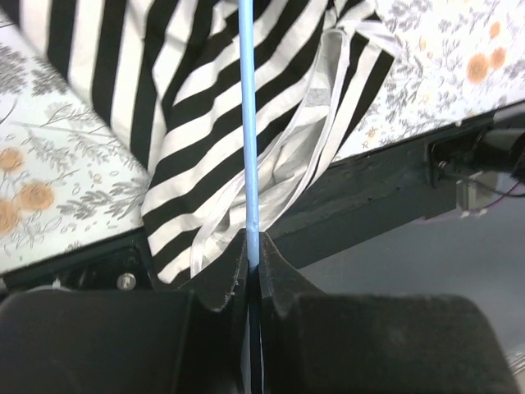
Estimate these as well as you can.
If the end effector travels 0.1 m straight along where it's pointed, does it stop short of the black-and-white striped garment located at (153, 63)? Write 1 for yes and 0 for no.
1
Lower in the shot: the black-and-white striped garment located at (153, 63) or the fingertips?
the fingertips
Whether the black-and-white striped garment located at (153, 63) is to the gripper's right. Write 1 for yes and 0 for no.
0
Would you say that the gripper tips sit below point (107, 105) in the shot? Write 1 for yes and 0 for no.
1
